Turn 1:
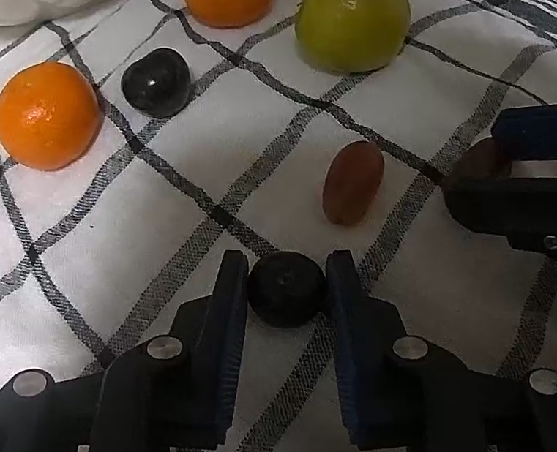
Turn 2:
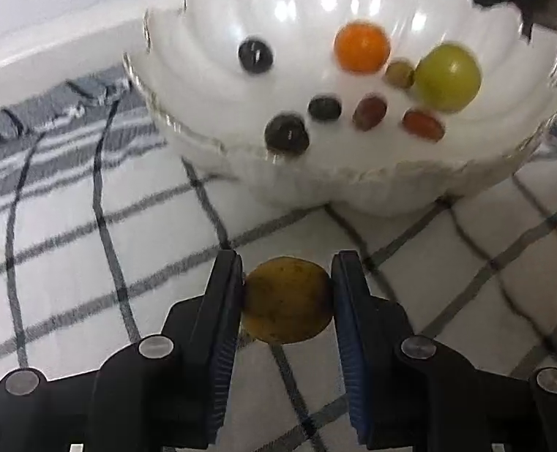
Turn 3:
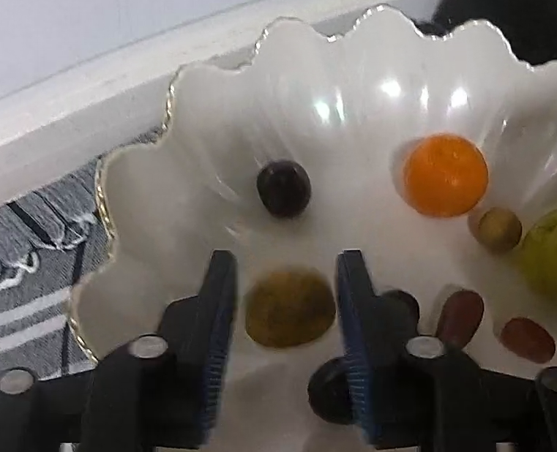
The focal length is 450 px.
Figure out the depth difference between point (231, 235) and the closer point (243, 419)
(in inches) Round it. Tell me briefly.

2 inches farther.

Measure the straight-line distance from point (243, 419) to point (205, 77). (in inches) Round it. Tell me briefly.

About 6 inches, straight-line.

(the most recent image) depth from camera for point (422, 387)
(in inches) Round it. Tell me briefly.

Estimated at 3 inches.

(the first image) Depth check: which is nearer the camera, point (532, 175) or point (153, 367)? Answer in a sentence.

Point (153, 367) is closer to the camera.

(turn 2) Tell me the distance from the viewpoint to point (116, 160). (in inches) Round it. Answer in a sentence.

It's roughly 11 inches from the lens.

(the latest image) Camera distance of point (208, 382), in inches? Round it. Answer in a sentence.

I'd say 3 inches.

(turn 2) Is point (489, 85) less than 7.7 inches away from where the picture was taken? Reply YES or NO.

NO.

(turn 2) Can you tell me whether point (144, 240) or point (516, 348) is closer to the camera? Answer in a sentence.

The closer one is point (516, 348).

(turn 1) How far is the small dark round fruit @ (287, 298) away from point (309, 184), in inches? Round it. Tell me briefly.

Approximately 2 inches.

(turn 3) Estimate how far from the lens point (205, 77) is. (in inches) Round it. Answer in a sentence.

It's 8 inches away.

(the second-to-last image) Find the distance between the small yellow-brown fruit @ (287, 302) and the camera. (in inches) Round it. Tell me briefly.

Estimated at 5 inches.

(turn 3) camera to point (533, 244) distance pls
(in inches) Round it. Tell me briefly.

7 inches or so.

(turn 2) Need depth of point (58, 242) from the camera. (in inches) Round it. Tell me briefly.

Approximately 10 inches.

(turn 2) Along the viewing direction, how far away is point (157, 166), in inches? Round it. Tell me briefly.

Around 11 inches.

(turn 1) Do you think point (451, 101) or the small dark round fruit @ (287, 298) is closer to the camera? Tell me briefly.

The small dark round fruit @ (287, 298).

